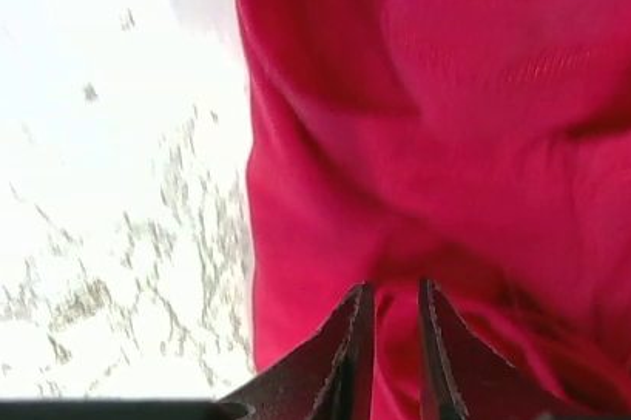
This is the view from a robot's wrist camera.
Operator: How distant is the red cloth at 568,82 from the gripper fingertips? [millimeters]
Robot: 67
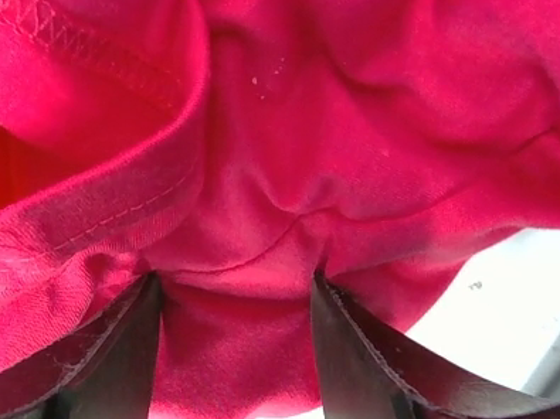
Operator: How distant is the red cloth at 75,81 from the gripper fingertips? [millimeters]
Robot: 71
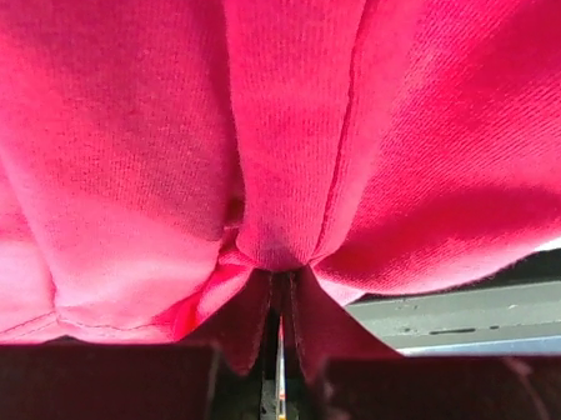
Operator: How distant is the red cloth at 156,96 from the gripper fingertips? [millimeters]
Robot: 69
